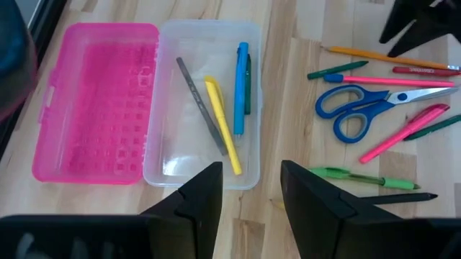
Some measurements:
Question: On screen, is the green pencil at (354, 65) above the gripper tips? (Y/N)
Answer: Y

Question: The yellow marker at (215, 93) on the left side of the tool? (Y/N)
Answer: Y

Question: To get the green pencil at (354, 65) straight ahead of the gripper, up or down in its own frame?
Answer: up

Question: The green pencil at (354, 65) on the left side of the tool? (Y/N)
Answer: N

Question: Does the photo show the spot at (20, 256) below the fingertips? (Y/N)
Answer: Y

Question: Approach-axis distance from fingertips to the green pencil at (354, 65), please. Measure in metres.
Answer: 0.24 metres

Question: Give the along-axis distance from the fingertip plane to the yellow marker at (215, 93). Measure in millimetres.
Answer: 210 millimetres

